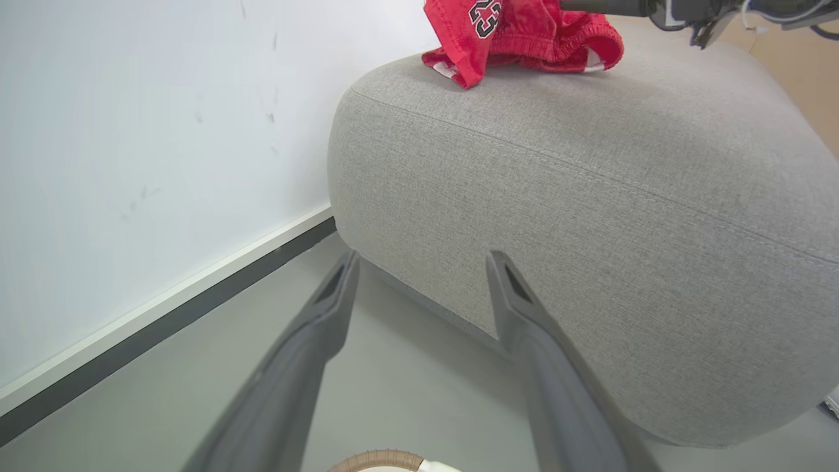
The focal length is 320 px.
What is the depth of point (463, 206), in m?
0.32
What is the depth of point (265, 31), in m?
0.40
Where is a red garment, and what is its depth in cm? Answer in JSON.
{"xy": [493, 31], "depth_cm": 29.8}
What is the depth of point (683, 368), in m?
0.26
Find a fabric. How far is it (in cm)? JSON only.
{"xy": [645, 174], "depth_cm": 24.6}
